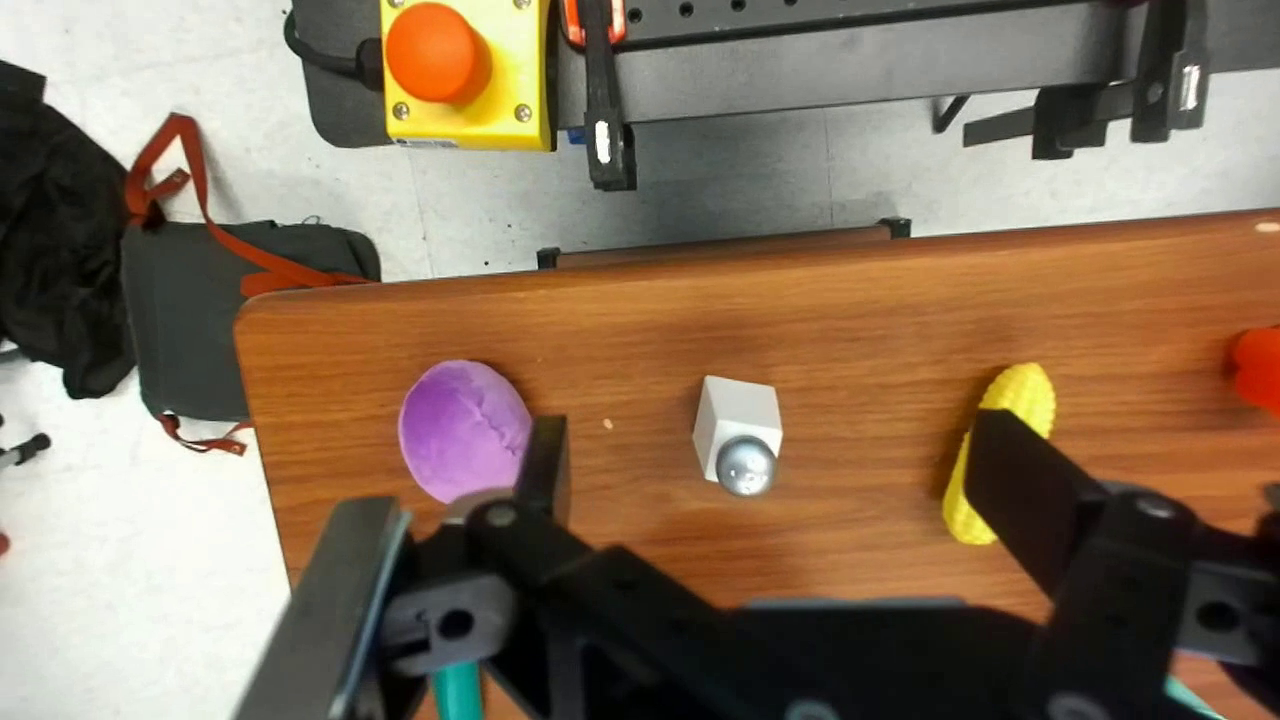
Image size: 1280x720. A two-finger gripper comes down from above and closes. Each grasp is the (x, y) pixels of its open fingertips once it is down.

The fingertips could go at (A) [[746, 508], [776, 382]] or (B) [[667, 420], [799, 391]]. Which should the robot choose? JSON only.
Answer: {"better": "A", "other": "slips"}

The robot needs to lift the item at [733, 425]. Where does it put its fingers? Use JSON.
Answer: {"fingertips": [[675, 454], [806, 428]]}

